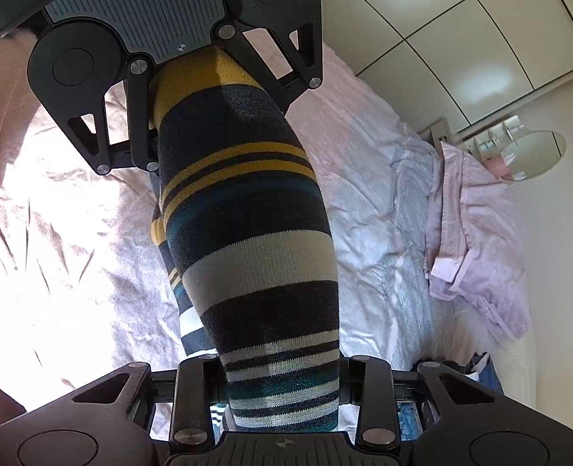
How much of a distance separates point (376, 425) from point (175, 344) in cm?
36.2

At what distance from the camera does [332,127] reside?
904mm

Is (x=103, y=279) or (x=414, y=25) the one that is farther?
(x=414, y=25)

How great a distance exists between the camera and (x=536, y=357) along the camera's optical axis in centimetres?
95.8

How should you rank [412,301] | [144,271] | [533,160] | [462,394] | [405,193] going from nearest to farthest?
[462,394] < [144,271] < [412,301] < [405,193] < [533,160]

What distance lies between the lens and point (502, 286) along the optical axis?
0.877 m

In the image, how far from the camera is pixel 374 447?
0.052m

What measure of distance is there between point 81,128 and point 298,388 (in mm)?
113

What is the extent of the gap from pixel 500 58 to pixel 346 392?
8.109ft

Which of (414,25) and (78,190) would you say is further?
(414,25)

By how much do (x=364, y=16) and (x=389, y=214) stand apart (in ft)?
5.244

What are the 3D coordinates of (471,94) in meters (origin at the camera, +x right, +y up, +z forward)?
(1.351, 1.069, 1.906)

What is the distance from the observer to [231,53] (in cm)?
9.6

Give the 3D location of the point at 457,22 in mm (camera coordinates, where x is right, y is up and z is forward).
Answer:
(1093, 1424, 1516)

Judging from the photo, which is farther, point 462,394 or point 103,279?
point 103,279

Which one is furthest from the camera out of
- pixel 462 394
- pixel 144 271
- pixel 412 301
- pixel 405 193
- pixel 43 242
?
pixel 405 193

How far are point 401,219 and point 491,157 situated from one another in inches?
55.06

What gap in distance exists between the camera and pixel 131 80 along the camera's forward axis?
87mm

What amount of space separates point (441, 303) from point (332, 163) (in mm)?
543

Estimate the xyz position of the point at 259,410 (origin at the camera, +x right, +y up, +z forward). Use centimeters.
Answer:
(-0.7, -4.7, 7.5)

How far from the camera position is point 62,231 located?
0.322 m

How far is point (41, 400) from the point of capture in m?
0.228

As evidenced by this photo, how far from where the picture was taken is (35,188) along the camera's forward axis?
1.013ft
